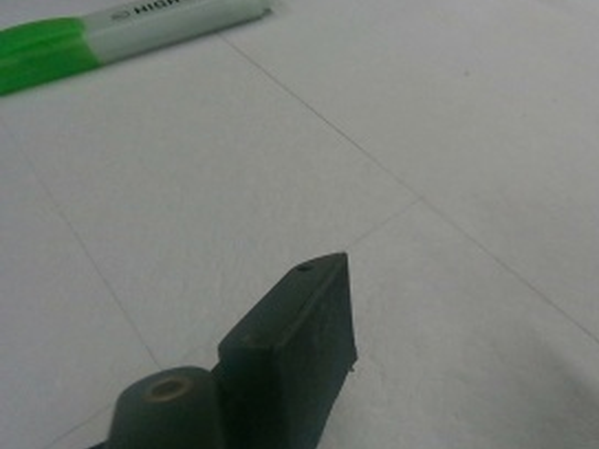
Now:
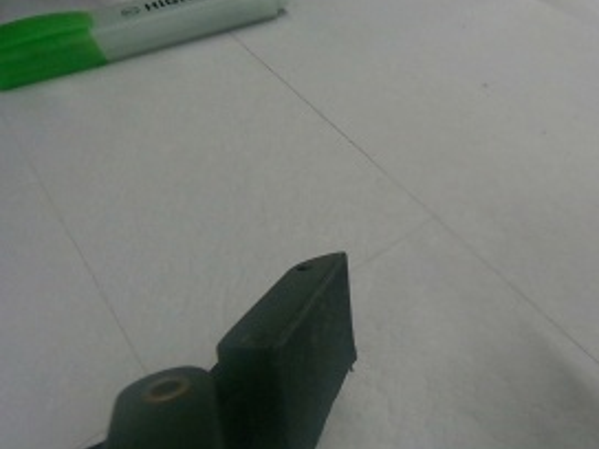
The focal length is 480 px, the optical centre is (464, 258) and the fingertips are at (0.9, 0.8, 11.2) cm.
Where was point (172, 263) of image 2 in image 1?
[171, 249]
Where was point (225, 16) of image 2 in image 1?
[213, 17]
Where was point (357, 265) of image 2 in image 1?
[348, 245]
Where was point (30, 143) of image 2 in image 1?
[30, 143]
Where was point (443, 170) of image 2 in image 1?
[428, 154]
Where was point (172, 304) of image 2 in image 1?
[172, 287]
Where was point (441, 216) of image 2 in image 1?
[427, 197]
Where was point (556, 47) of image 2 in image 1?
[534, 35]
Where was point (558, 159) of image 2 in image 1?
[539, 140]
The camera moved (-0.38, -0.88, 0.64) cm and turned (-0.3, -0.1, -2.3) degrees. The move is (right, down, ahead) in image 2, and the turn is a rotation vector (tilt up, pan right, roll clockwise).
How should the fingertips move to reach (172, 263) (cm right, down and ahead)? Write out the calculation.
Match in image 1: (171, 249)
Lens distortion: small
Corrected for the turn = (171, 249) rotated by (0.3, 0.1, 2.3) degrees = (173, 235)
Disparity in y = 235 − 263 = -28 px
Pixels from centre = 235 − 258 = -23 px
Depth = (focal length × move down − pixels from centre × move ahead) ÷ disparity = (480 × (-0.88) − (-23) × 0.64) ÷ (-28) = (-422.4 − (-14.72)) ÷ (-28) = -407.68 ÷ (-28) = 14.6 cm
Right of the camera = (x − centre x) × depth ÷ focal length = (172 − 464) × 14.6 ÷ 480 = -8.9 cm
Down from the camera = (y − centre y) × depth ÷ focal length = (263 − 258) × 14.6 ÷ 480 = 0.2 cm
From the fingertips = (right, down, depth) − fingertips = (-8.9, 0.2, 14.6) − (0.9, 0.8, 11.2) = (-9.8, -0.6, 3.4) cm
If I closed now, would that point be between the fingertips? no
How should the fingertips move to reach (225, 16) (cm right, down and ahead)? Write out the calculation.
Match in image 1: (213, 17)
Lens distortion: small
Corrected for the turn = (213, 17) rotated by (0.3, 0.1, 2.3) degrees = (223, 4)
Disparity in y = 4 − 16 = -12 px
Pixels from centre = 4 − 258 = -254 px
Depth = (focal length × move down − pixels from centre × move ahead) ÷ disparity = (480 × (-0.88) − (-254) × 0.64) ÷ (-12) = (-422.4 − (-162.56)) ÷ (-12) = -259.84 ÷ (-12) = 21.7 cm
Right of the camera ≈ -11.0 cm
Down from the camera ≈ -11.1 cm
From the fingertips = (right, down, depth) − fingertips = (-11.0, -11.1, 21.7) − (0.9, 0.8, 11.2) = (-11.9, -11.9, 10.5) cm
If I closed now, would that point be between the fingertips? no
